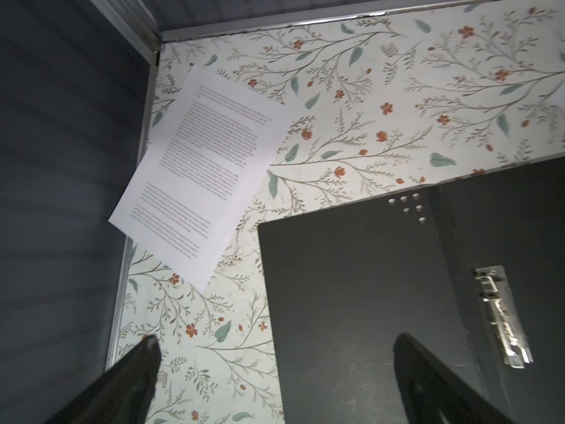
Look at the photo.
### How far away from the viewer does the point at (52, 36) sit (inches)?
12.5 in

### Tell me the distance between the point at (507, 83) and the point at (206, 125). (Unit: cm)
43.0 cm

